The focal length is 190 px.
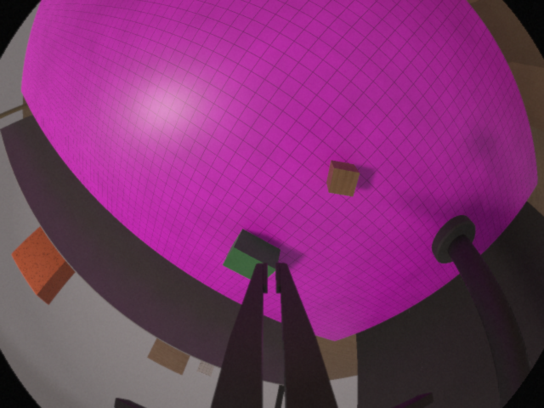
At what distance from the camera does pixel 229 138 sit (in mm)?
210

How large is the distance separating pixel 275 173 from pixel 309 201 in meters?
0.055

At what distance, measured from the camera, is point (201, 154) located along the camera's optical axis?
22.5cm

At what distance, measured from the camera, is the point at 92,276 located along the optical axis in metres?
0.317

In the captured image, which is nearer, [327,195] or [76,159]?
[327,195]

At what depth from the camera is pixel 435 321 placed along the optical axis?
0.311 m

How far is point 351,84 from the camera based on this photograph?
15.7 cm

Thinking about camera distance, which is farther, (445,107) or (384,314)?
(384,314)

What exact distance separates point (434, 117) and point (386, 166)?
9.0 cm

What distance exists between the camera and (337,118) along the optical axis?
0.179 metres

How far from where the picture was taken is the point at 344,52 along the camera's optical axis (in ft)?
0.461

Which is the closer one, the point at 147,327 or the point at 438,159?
the point at 438,159

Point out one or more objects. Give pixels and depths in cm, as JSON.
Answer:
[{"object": "cube", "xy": [342, 178], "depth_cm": 18.3}, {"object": "block", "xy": [251, 254], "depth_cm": 24.6}]

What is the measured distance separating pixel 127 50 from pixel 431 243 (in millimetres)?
553

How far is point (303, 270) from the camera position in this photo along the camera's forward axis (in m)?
0.299

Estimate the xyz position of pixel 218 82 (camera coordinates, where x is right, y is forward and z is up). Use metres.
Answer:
(-0.060, 0.178, 0.134)

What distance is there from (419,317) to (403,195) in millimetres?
453

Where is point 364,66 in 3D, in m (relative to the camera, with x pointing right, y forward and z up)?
(0.094, 0.144, 0.140)
